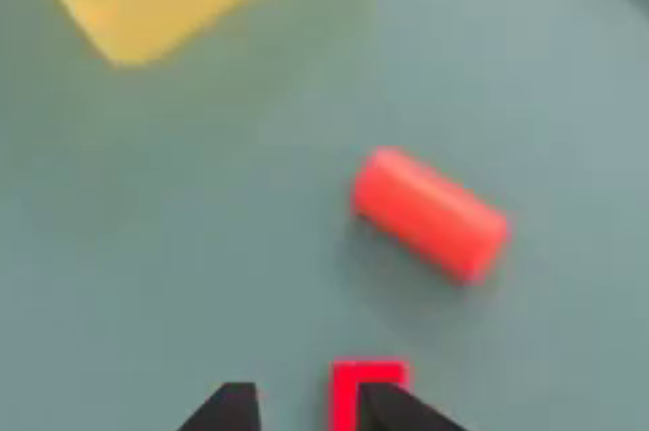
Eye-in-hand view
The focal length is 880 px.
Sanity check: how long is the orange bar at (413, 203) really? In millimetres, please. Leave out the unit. 64
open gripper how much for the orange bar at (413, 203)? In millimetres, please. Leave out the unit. 30
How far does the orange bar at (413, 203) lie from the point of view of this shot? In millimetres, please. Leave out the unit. 358
